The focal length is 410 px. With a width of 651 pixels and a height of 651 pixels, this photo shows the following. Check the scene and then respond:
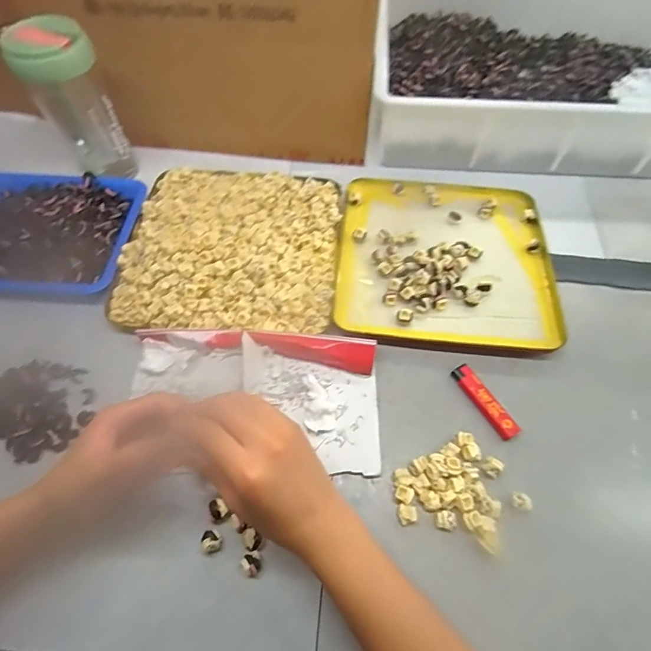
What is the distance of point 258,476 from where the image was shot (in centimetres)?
26.0

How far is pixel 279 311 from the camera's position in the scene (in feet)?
1.397

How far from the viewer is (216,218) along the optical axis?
469 millimetres

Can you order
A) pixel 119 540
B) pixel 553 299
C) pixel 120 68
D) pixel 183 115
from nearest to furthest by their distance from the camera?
pixel 119 540
pixel 553 299
pixel 120 68
pixel 183 115

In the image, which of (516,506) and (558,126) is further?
(558,126)

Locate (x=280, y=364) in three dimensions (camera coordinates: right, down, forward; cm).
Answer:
(-4.5, 3.9, 41.2)

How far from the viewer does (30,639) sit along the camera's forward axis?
295 mm

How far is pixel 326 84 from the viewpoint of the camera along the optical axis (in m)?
0.508

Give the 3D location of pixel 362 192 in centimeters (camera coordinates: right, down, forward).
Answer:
(4.8, -17.3, 53.2)

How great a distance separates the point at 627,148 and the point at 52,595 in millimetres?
750

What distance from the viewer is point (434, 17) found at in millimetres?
656

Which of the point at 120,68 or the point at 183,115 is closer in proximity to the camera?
the point at 120,68

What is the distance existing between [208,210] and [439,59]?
455 millimetres

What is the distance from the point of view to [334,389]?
1.323 ft

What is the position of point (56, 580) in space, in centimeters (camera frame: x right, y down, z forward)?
(-20.2, 19.1, 30.8)

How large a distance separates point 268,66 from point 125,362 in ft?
1.274

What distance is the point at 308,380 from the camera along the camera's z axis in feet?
1.288

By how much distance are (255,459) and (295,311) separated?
0.624 feet

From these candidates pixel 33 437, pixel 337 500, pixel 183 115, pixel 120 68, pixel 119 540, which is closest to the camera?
pixel 337 500

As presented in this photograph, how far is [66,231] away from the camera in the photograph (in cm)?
45.7

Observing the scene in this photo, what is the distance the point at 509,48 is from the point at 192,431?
2.505 feet

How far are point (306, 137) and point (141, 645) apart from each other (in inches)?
22.12

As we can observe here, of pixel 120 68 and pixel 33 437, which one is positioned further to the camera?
pixel 120 68
